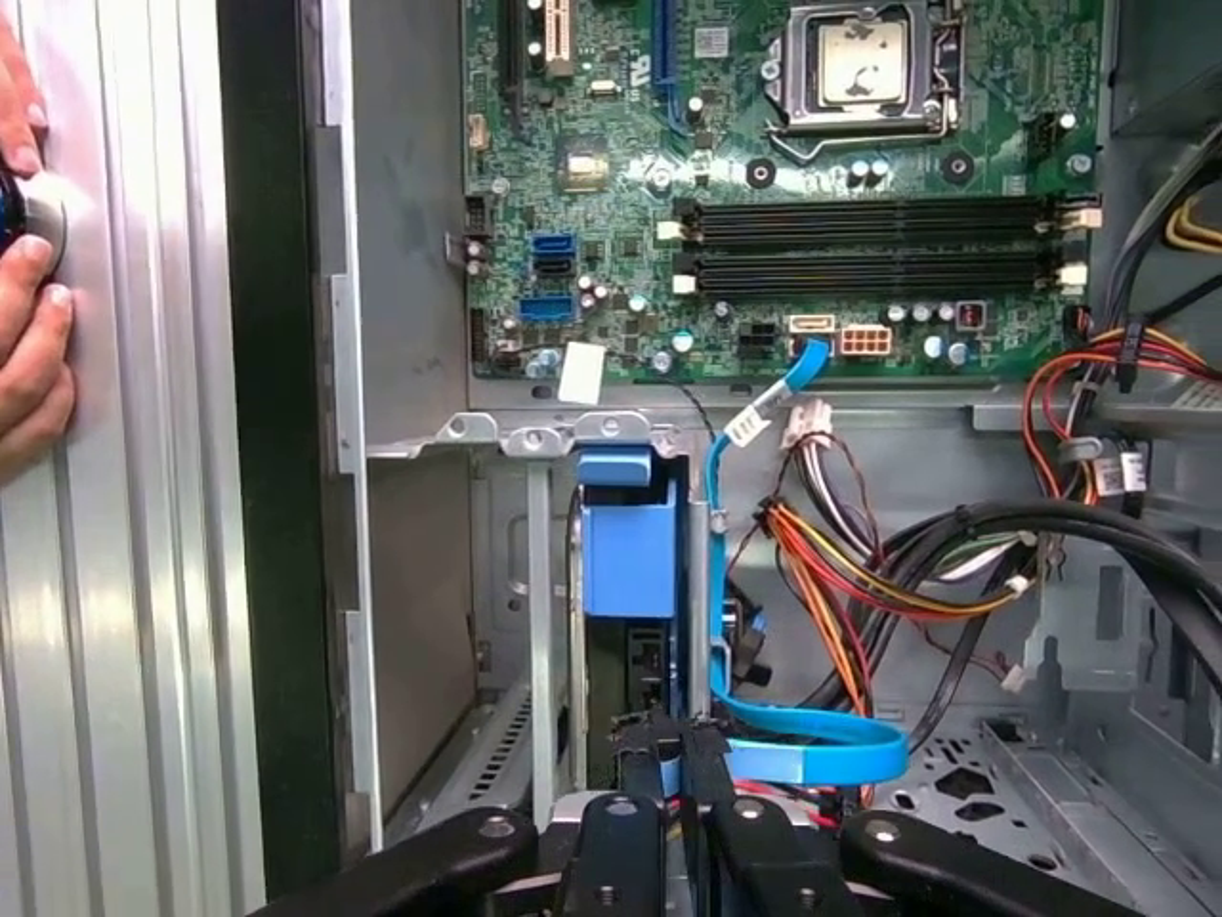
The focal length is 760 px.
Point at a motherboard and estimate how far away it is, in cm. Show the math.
Position in the image: (715, 182)
Endpoints: (466, 191), (1093, 191)
Apparent size = 1093 − 466 = 627 px
True size ≈ 24.7 cm
Depth = focal length × true size ÷ apparent size = 760 × 24.7 ÷ 627 = 29.9 cm
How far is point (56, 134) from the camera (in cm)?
35.5
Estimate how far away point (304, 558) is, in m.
0.17
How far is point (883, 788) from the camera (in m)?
0.28
